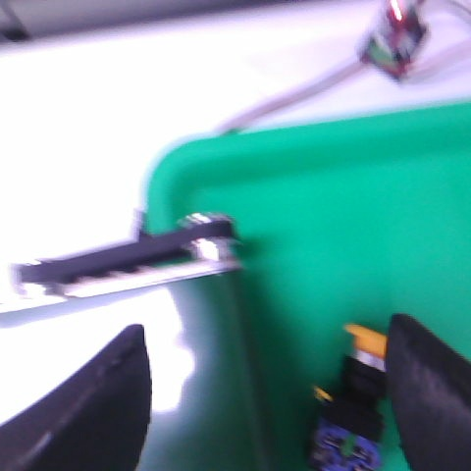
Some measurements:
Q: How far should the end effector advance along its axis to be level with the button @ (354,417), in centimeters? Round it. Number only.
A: 11
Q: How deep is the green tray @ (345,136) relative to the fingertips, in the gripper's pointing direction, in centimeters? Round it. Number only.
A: 20
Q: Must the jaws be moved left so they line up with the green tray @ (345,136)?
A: No.
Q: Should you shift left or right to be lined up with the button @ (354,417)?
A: right
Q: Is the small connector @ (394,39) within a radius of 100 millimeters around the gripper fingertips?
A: No.
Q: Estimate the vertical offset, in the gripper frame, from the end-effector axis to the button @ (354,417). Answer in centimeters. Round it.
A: down 11
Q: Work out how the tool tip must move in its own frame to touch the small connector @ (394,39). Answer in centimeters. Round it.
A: right 8, then up 7, then forward 26
